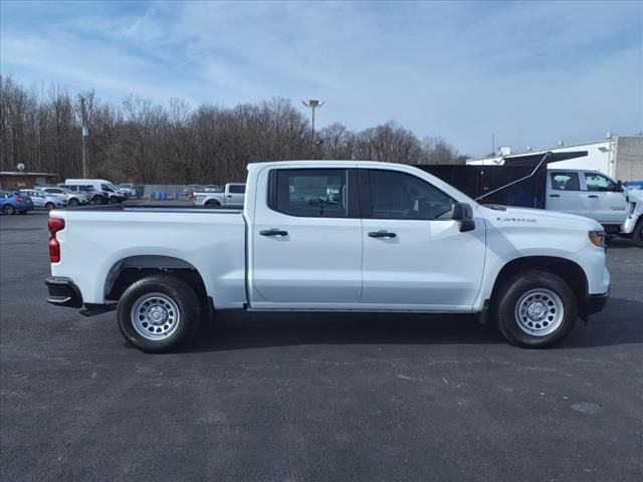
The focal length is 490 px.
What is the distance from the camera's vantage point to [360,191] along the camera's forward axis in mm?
5148

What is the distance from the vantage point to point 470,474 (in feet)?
9.96

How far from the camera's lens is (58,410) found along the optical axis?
395cm

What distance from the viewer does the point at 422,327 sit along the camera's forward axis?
6074 millimetres

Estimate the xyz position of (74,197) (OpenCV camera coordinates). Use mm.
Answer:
(-20709, -3669, 41156)

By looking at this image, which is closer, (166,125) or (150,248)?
(150,248)

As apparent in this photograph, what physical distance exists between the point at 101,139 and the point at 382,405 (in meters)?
82.7

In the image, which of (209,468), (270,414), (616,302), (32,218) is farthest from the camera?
(32,218)

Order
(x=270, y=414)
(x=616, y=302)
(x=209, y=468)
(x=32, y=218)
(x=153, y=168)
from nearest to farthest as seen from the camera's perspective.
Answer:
(x=209, y=468) → (x=270, y=414) → (x=616, y=302) → (x=32, y=218) → (x=153, y=168)

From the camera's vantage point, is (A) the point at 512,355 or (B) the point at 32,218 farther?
(B) the point at 32,218

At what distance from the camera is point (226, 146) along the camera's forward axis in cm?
7731

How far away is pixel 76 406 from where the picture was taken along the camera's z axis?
402 centimetres

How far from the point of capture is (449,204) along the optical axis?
5.11m

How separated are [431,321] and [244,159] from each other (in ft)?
243

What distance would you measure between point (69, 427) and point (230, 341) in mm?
2139

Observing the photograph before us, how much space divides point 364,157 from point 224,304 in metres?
75.4

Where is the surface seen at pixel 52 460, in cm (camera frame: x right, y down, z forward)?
(-177, 144, 322)

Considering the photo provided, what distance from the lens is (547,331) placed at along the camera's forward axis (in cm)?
524

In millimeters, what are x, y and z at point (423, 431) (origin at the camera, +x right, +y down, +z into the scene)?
(743, 1387, 3570)

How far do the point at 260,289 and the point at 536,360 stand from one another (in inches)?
114

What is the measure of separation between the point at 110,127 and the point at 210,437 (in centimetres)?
8325

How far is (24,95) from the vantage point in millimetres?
74625

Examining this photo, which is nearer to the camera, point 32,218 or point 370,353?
point 370,353
